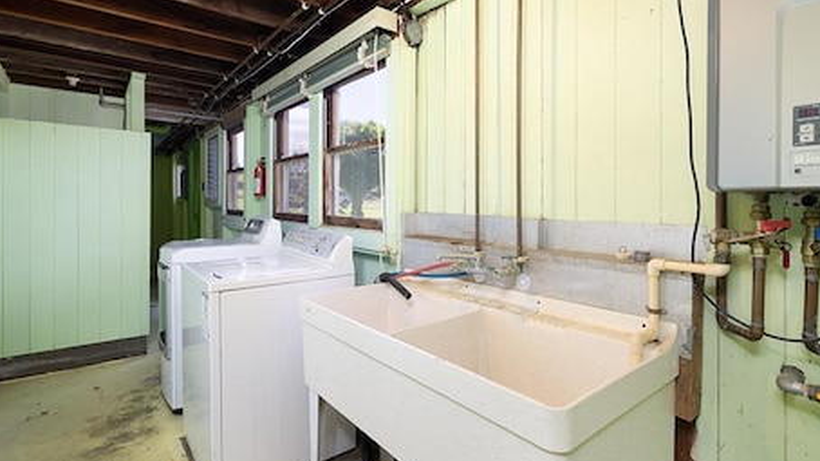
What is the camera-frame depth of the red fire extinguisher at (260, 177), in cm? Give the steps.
Edge pixels: (260, 158), (259, 197)
Real size across the view ~ 36.2 cm
Apparent size = sqrt((260 - 259)**2 + (197 - 158)**2) = 39 px
Focal length ~ 410 px
Depth = focal length * real size / apparent size = 410 * 36.2 / 39 = 380.6 cm
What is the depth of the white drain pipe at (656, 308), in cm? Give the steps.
Edge pixels: (633, 360), (730, 265)
Real size across the view ~ 38.9 cm
Apparent size = sqrt((730 - 633)**2 + (360 - 265)**2) = 136 px
Depth = focal length * real size / apparent size = 410 * 38.9 / 136 = 117.3 cm
